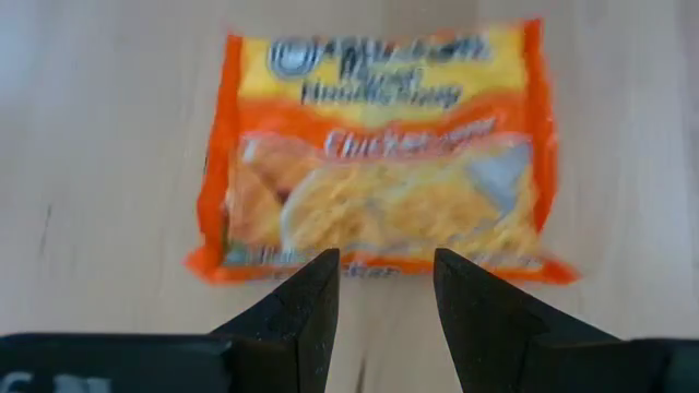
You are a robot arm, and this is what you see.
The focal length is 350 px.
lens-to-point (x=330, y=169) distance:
0.14 m.
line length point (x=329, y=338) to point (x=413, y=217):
0.06 m.
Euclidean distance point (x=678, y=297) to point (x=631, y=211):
0.04 m.
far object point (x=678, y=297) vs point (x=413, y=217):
Point (x=678, y=297).
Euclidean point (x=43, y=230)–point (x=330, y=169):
0.16 m.
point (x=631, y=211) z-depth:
0.17 m.
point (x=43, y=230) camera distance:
0.18 m.
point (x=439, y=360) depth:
0.16 m.
